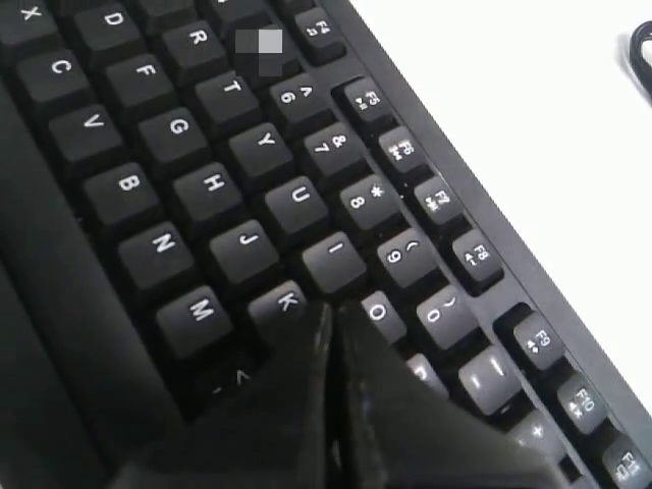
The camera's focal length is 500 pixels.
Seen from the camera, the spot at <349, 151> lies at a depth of 5.8 in.
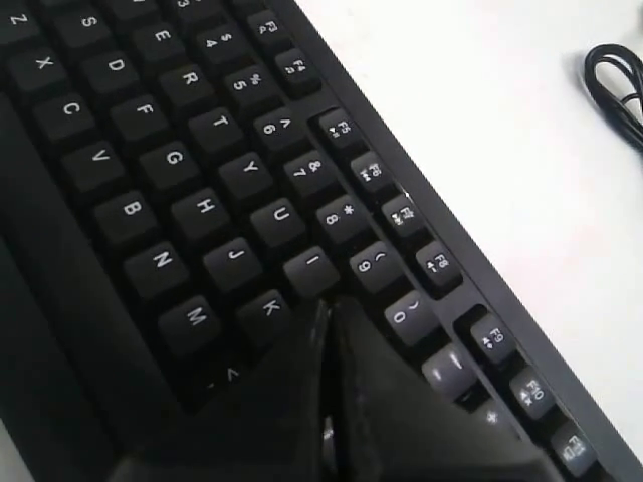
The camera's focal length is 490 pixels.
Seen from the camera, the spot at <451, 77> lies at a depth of 9.0 in.
